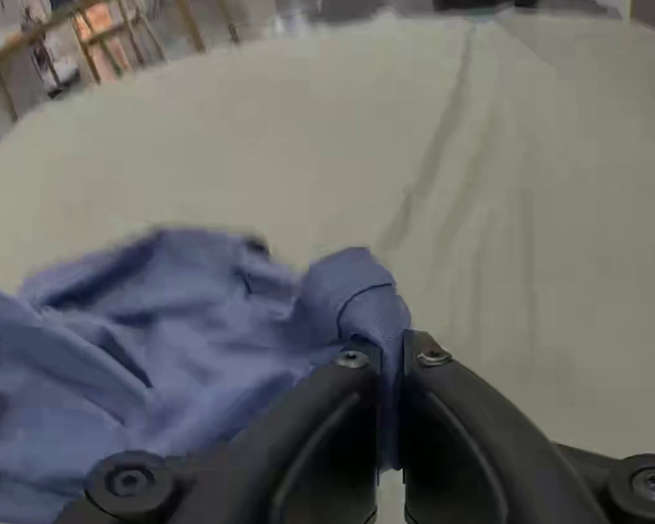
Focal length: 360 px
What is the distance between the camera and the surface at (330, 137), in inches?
about 17.1 in
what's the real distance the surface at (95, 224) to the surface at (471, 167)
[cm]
about 47.5 cm
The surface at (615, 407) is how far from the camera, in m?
about 0.183 m
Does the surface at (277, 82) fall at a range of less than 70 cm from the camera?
yep
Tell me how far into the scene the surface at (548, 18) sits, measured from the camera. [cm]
about 58.4 cm
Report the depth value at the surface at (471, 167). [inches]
about 13.7 in
